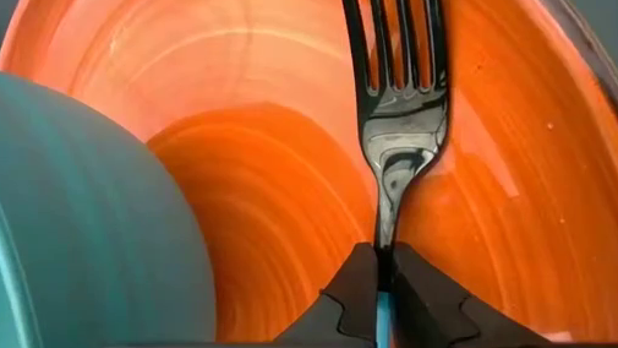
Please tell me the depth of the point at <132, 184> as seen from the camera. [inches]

~4.3 inches

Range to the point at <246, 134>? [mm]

~130 millimeters

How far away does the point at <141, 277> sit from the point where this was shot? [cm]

~10.0 centimeters

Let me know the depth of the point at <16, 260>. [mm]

~76 millimeters

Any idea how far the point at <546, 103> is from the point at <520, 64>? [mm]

~11 millimeters

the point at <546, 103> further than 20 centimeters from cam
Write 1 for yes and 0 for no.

0

